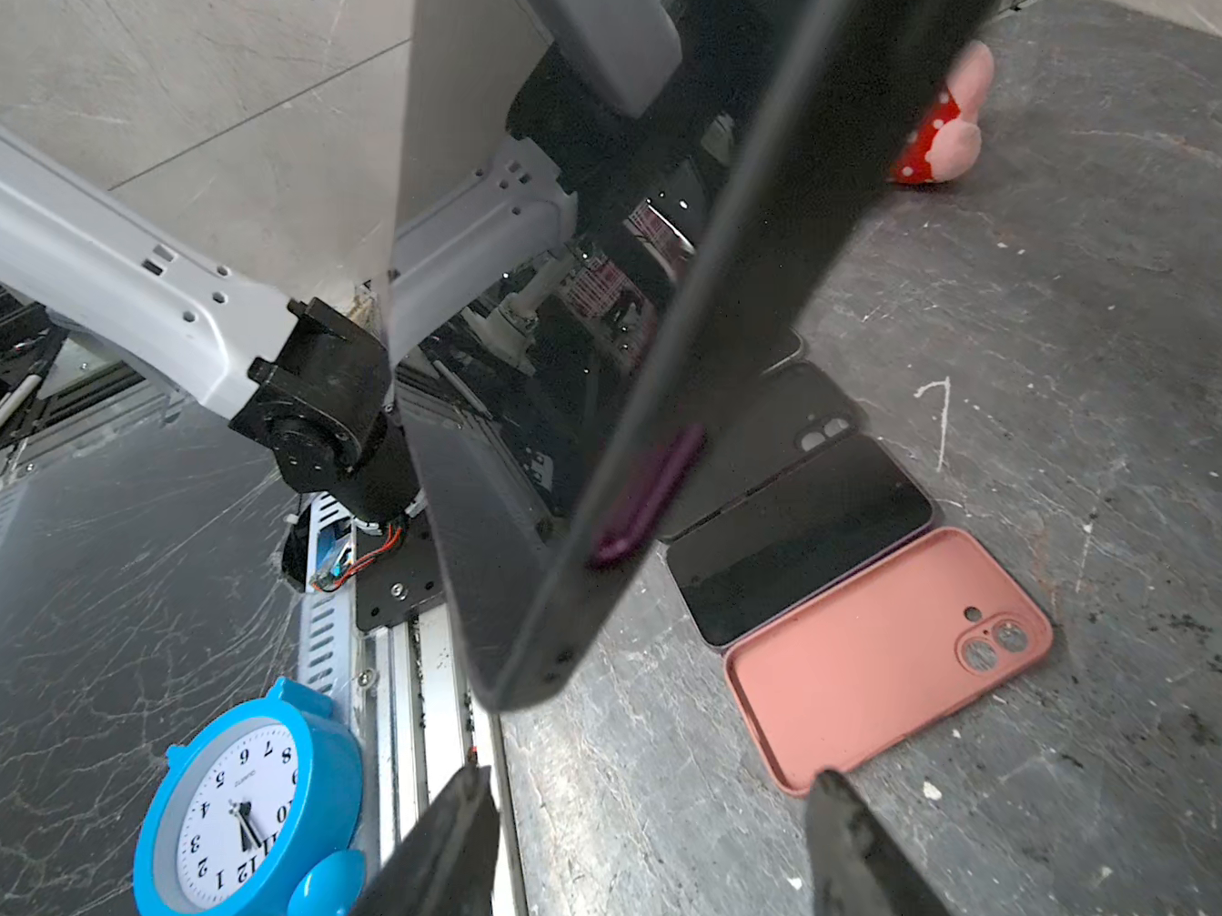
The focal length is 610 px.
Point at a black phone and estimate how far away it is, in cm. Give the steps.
Pixel: (841, 507)
Edges: (686, 602), (903, 470)
Size in pixels = sqrt((903 - 686)**2 + (602 - 470)**2) = 254 px
Physical size ~ 14.7 cm
Depth = focal length * physical size / size in pixels = 610 * 14.7 / 254 = 35.3 cm
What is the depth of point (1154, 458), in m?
0.329
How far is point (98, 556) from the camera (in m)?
0.539
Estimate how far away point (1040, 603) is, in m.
0.306
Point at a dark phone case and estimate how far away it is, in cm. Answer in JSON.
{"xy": [798, 412], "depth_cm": 41.0}
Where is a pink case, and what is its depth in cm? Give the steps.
Pixel: (859, 666)
Edges: (749, 729), (1014, 581)
Size in pixels = sqrt((1014 - 749)**2 + (729 - 581)**2) = 304 px
Physical size ~ 15.3 cm
Depth = focal length * physical size / size in pixels = 610 * 15.3 / 304 = 30.7 cm
